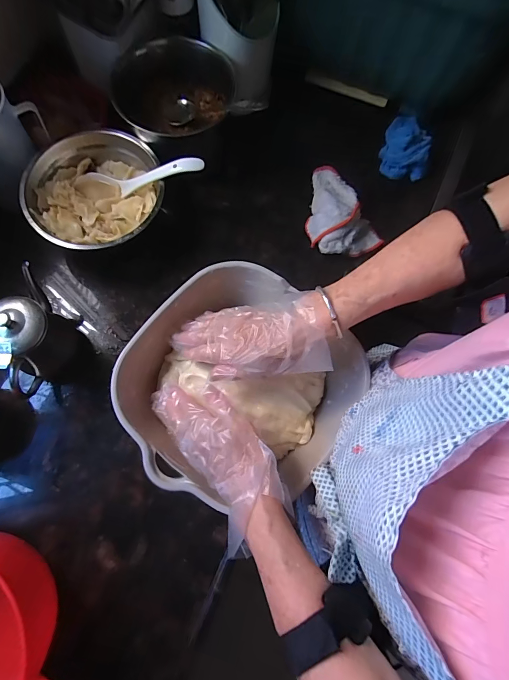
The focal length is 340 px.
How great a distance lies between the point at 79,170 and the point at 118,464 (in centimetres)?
43.3

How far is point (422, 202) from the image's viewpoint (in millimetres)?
641

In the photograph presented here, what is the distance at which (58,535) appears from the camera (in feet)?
1.29

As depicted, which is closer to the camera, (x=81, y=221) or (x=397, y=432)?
(x=397, y=432)

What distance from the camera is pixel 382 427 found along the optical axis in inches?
10.40

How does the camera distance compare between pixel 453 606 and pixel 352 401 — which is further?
pixel 352 401

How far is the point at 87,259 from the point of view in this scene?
466 millimetres

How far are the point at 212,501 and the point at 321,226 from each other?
1.329 ft

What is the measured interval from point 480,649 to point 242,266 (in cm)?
36.9

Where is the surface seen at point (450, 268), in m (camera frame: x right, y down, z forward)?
(0.158, -0.056, 0.297)

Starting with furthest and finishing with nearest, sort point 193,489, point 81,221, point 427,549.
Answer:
point 81,221 → point 193,489 → point 427,549

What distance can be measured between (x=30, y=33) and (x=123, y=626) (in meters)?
0.80

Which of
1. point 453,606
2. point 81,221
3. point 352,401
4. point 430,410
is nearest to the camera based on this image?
point 453,606

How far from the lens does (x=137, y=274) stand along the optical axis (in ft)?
1.61

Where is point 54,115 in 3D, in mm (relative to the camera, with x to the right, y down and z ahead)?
(-336, -371, 573)

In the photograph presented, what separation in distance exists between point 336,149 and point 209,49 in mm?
261

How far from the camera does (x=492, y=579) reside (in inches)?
5.61

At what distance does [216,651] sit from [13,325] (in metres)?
0.44

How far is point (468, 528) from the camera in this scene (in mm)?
169

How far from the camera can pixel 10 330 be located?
358mm

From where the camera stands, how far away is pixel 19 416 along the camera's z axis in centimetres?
52.4

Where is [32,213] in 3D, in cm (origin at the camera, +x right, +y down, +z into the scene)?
(-30.5, -16.9, 45.3)
